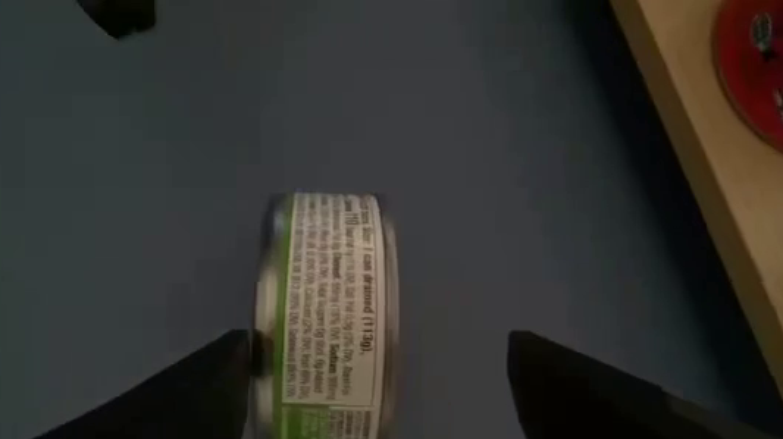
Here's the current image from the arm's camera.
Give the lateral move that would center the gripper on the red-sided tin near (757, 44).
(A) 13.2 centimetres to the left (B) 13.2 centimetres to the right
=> B
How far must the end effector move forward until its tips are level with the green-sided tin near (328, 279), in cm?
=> 1.0 centimetres
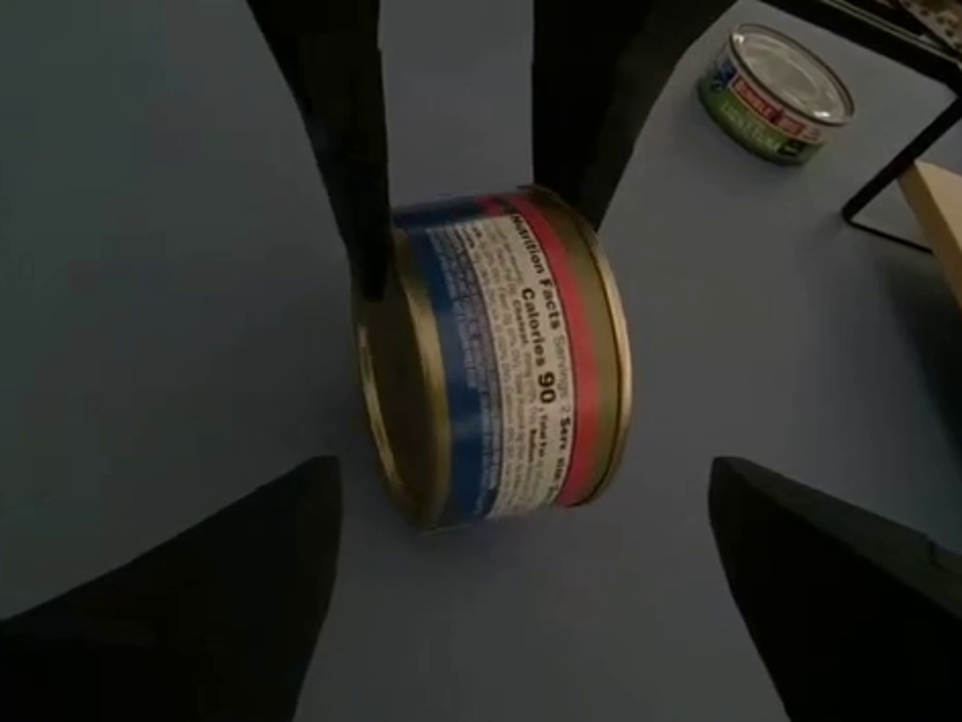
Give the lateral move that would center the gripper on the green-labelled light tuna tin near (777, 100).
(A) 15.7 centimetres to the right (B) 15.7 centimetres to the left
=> A
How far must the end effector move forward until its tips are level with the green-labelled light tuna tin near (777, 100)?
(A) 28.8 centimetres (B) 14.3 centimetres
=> A
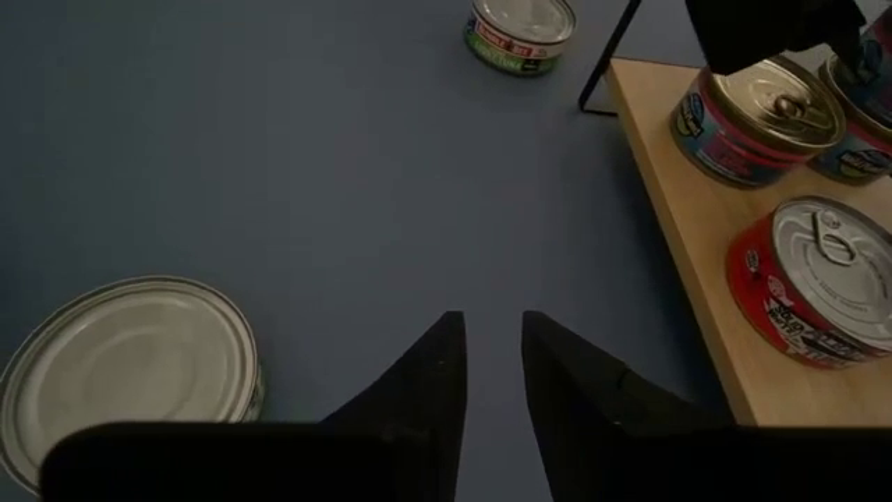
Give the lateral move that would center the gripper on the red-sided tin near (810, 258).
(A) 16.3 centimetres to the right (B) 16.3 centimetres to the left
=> A
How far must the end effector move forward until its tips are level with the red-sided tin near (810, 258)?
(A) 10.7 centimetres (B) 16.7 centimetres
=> A
